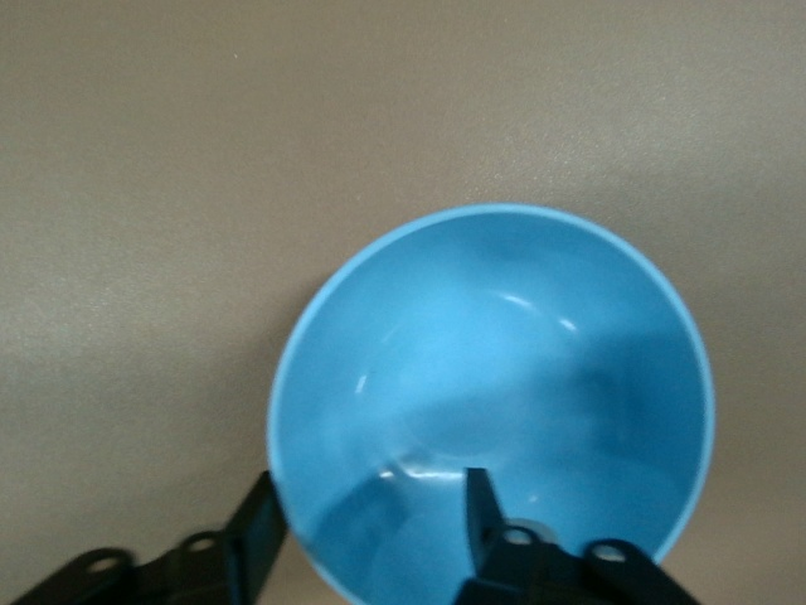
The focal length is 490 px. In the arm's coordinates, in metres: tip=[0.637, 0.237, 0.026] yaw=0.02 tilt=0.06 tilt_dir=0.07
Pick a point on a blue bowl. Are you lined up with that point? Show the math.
Blue bowl: pixel (505, 339)
Going straight down, the gripper lands at: (376, 478)
Gap right in the picture ≈ 0.050 m
Gap up in the picture ≈ 0.048 m
Picture right, in the arm's axes = (cos(yaw), sin(yaw)) = (cos(0.02), sin(0.02)) = (1.000, 0.020)
Picture up, in the arm's axes = (-sin(yaw), cos(yaw)) = (-0.020, 1.000)
Move = gap right × picture right + gap up × picture up = 0.050 × (1.000, 0.020) + 0.048 × (-0.020, 1.000) = (0.049, 0.049) m
New position = tip + move = (0.637, 0.237) + (0.049, 0.049) = (0.686, 0.286) m
Length of the move = √(0.049² + 0.049²) = 0.069 m
Lined up (within 0.02 m)? 0.069 ≥ 0.02, so no
